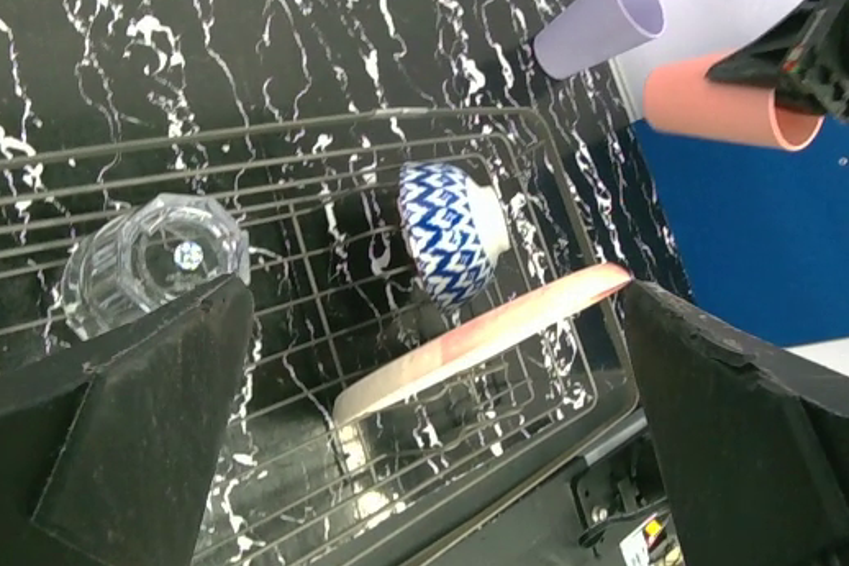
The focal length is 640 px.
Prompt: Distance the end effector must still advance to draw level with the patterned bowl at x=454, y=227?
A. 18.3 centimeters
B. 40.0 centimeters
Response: A

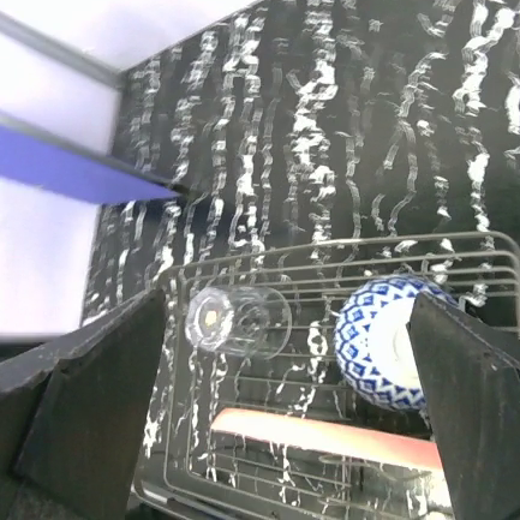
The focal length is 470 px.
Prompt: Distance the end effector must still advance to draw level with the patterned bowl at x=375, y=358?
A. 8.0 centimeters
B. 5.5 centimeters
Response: A

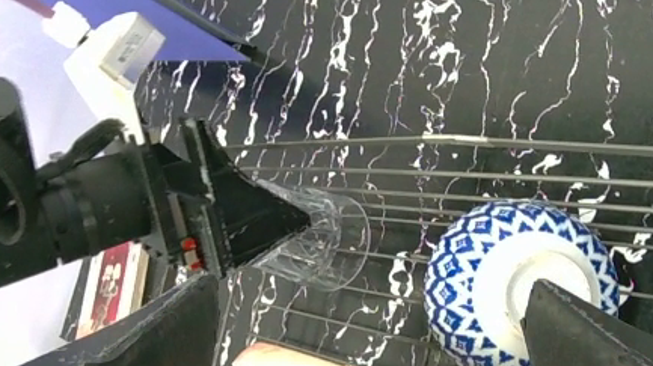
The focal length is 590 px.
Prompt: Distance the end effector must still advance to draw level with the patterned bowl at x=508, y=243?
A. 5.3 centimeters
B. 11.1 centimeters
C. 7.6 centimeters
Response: B

